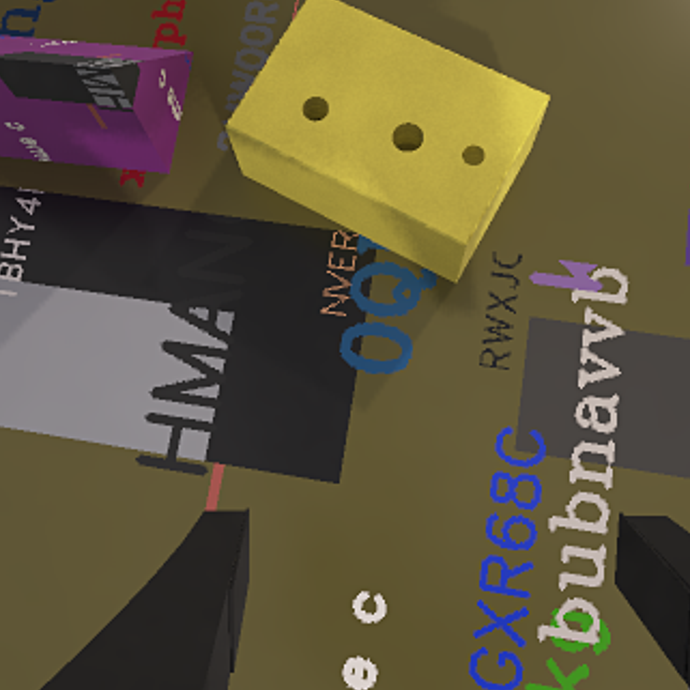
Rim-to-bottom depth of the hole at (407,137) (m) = 0.011
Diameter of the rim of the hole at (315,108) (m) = 0.007
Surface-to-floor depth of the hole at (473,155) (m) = 0.003
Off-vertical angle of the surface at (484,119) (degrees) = 90
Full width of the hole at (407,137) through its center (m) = 0.008
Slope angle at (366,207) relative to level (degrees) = 89
